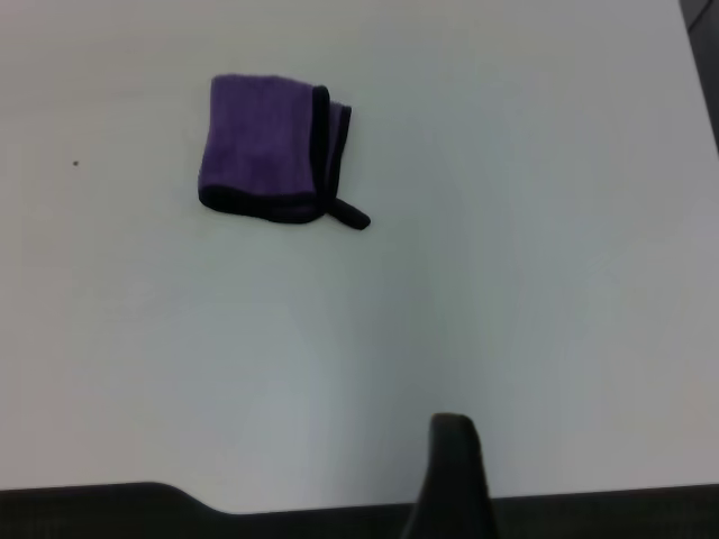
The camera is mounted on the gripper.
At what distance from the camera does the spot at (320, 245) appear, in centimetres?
About 53.3 cm.
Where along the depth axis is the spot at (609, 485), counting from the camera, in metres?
It's 0.485 m away.
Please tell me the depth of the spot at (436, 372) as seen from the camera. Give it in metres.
Looks like 0.505 m.
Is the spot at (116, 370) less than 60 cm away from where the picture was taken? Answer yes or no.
Yes.
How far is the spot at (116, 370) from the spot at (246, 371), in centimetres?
Best guess: 9.4 cm.
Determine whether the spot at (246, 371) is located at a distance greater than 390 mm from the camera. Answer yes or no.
Yes.
